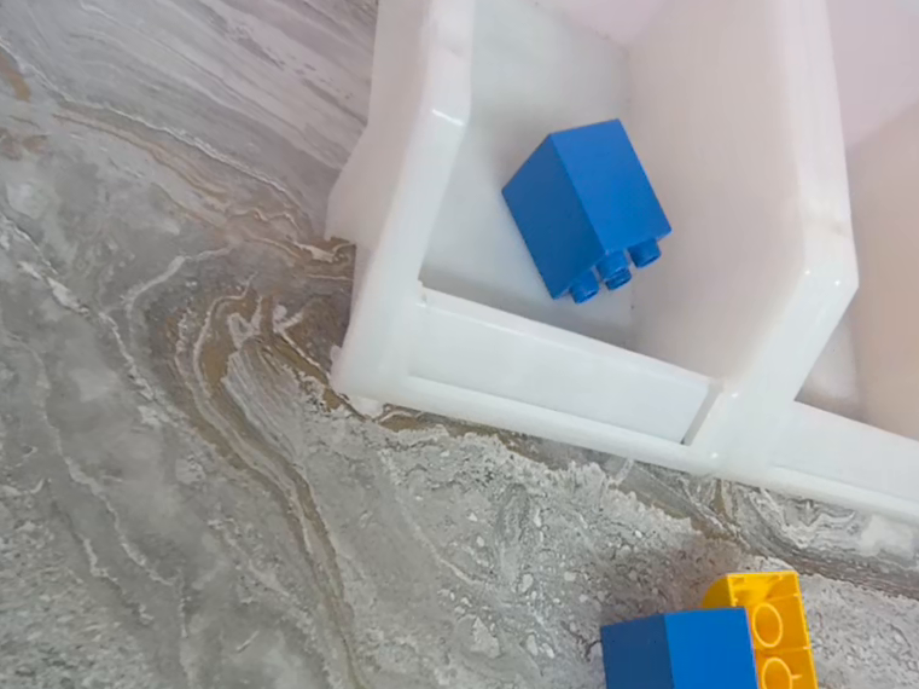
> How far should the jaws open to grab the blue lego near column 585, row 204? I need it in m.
About 0.04 m across.
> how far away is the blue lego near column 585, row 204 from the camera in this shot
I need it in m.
It's about 0.24 m away.
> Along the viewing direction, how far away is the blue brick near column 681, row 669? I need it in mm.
Roughly 224 mm from the viewpoint.
